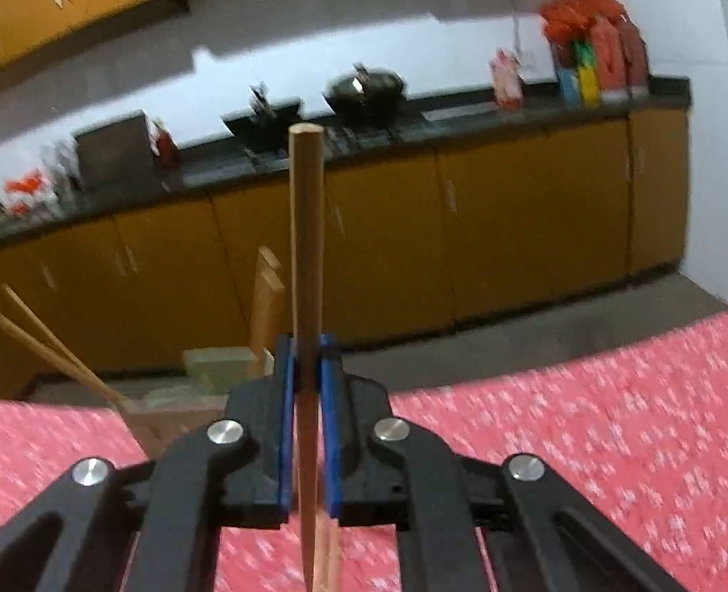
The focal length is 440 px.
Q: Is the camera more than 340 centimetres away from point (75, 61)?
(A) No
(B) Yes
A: (A)
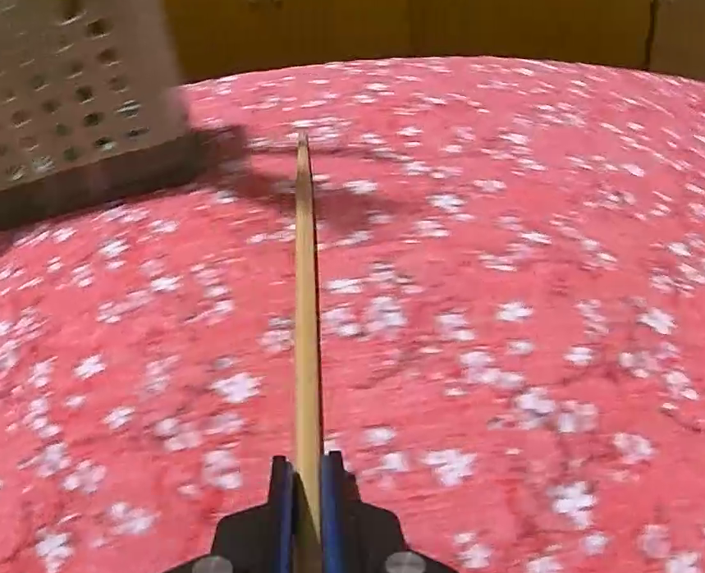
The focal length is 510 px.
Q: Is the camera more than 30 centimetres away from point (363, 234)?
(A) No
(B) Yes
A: (A)
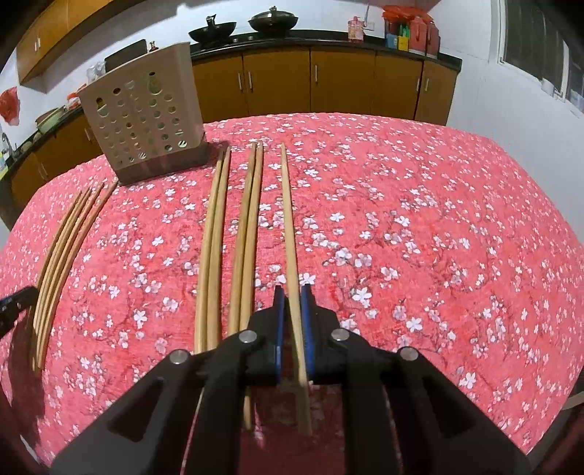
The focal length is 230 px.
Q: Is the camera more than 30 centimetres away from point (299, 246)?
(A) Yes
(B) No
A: (B)
